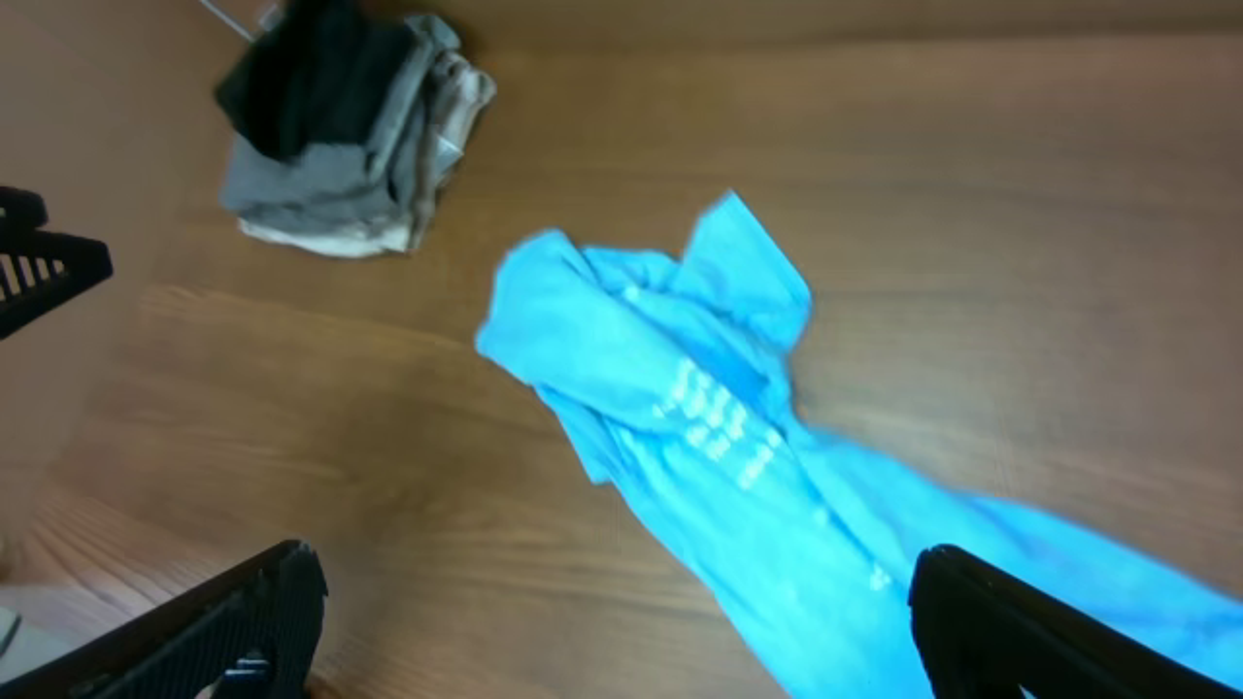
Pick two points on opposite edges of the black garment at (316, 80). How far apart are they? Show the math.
Actual span ≈ 14.0 cm
Endpoints: (250, 47), (377, 111)
Span in the image = √((377 - 250)² + (111 - 47)²) = 142 px
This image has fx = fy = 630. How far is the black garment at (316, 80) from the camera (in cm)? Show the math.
Distance = focal length · actual span / span in the image = 630 · 14.0 / 142 = 62.1 cm
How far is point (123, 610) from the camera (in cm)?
70.4
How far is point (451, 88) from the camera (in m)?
0.736
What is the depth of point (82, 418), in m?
0.831
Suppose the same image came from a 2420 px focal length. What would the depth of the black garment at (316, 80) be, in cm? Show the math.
Distance = focal length · actual span / span in the image = 2420 · 14.0 / 142 = 238.6 cm
